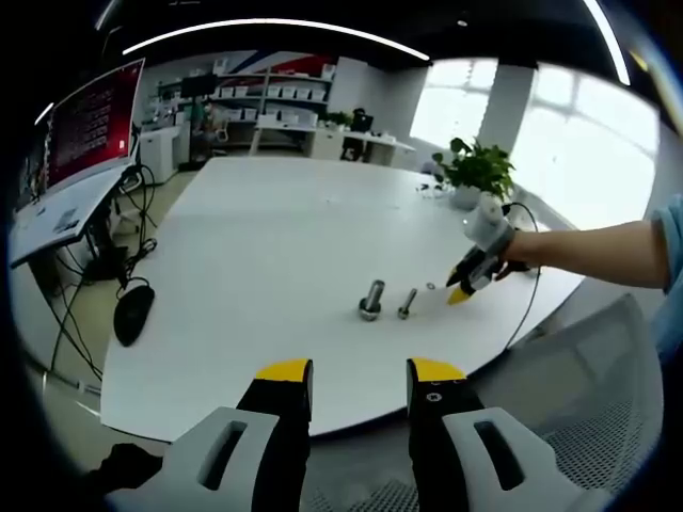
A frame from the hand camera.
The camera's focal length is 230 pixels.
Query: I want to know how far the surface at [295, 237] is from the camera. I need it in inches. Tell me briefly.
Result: The distance between the lens and the surface at [295, 237] is 19.4 in.
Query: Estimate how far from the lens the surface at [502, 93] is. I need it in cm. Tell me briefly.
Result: The surface at [502, 93] has a depth from the camera of 202.6 cm.
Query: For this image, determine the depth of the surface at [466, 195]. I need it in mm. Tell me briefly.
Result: In camera coordinates, the surface at [466, 195] has a depth of 967 mm.
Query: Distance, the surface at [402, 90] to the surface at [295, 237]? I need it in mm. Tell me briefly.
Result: A string stretched from the surface at [402, 90] to the surface at [295, 237] would measure 5496 mm.
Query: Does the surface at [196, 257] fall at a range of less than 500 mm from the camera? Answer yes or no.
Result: yes
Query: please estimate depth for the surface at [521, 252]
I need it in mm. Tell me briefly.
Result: The surface at [521, 252] has a depth from the camera of 301 mm.
